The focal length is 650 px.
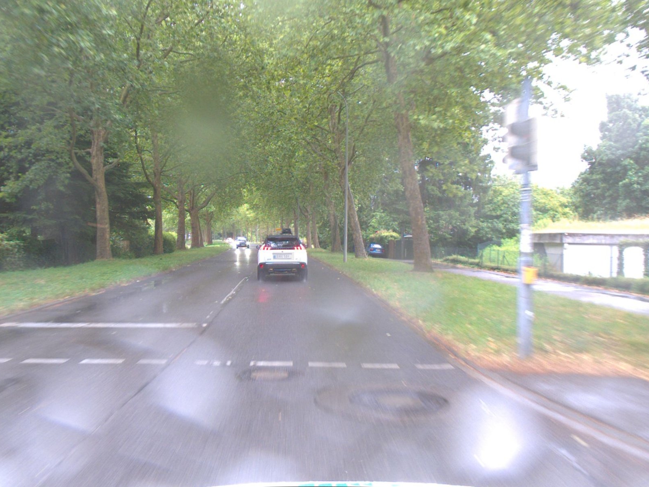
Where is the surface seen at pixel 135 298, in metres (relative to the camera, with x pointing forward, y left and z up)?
(15.82, 4.58, -1.26)

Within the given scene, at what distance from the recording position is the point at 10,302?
13.1 metres

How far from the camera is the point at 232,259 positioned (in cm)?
2196

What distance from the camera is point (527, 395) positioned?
6663 mm

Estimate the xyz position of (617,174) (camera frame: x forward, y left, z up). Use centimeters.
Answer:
(6671, -2968, 665)

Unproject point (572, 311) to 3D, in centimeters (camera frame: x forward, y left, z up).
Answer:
(1215, -458, -119)

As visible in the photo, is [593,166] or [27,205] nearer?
[27,205]

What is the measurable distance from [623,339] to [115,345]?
22.2ft

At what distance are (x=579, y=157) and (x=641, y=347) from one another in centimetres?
6222

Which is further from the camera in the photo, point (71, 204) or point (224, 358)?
point (71, 204)

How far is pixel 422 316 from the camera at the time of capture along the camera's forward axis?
39.3 feet

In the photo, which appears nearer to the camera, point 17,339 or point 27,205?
point 17,339

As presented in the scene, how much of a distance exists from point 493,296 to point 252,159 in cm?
5167

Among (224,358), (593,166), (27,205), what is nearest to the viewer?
(224,358)

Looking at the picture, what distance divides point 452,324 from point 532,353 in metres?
2.25

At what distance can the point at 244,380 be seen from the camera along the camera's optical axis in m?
7.02

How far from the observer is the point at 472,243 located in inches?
2071

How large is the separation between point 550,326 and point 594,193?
59.2 meters

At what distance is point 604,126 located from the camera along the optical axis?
6251 centimetres

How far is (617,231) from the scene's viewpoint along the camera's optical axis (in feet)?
126

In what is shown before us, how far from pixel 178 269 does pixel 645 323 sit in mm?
21796

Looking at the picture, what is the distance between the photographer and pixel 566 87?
21.2 metres

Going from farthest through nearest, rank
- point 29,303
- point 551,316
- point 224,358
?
point 29,303
point 551,316
point 224,358
